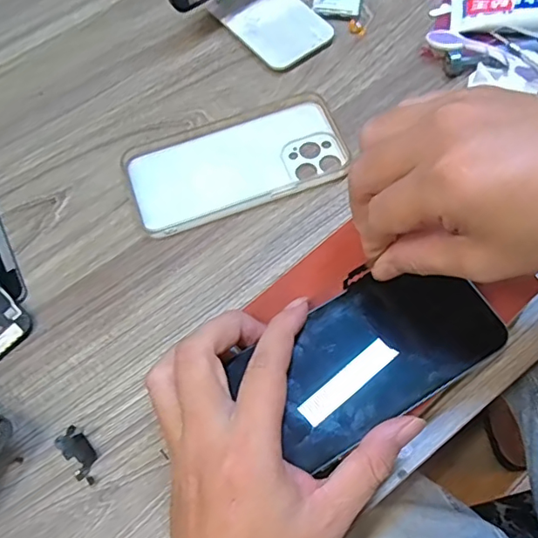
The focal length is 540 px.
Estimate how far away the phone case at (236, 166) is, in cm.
40.4
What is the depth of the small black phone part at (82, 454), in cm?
32.6
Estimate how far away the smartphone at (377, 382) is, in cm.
30.0
